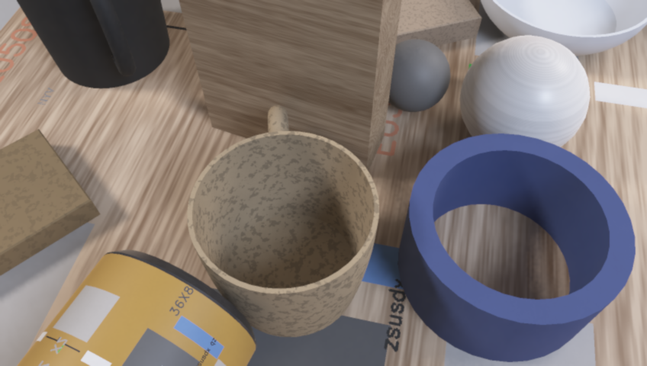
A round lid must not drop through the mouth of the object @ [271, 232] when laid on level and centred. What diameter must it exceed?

75 mm

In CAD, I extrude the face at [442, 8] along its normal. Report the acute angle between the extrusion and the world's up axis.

0 degrees

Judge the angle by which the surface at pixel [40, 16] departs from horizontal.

87 degrees

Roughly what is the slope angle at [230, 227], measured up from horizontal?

83 degrees

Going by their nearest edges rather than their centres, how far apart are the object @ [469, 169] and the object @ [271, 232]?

15 mm

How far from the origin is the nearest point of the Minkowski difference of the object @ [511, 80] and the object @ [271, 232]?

81 mm

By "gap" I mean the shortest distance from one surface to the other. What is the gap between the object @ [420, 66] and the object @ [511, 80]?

9 mm

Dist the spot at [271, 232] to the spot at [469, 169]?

107 mm

